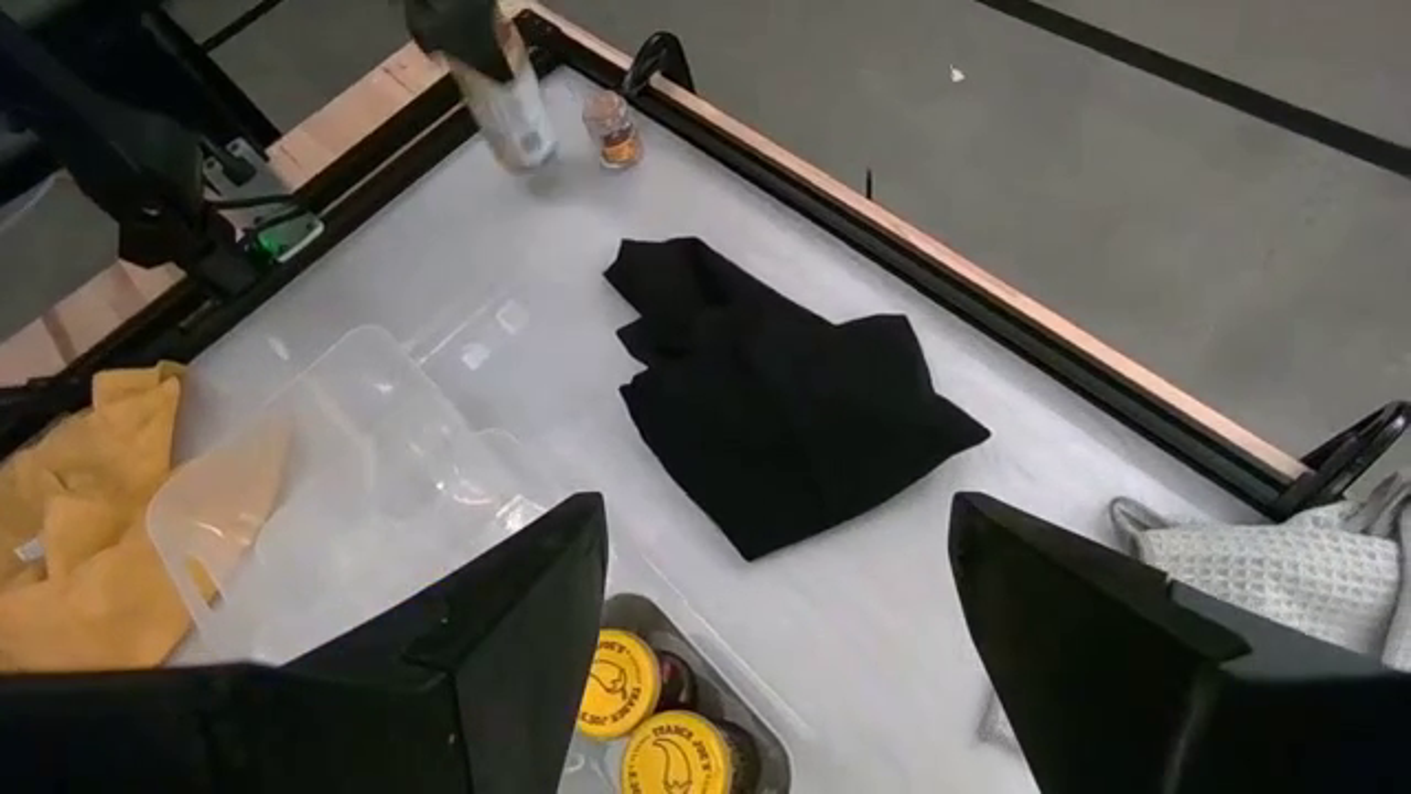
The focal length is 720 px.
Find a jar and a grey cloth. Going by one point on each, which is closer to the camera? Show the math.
Jar: at (640, 684), depth ~ 33.5 cm
Grey cloth: at (1315, 570), depth ~ 37.1 cm
Depths: 33.5 < 37.1
Closer: jar
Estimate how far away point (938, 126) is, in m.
1.735
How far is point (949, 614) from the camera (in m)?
0.433
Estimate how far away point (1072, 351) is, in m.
0.477
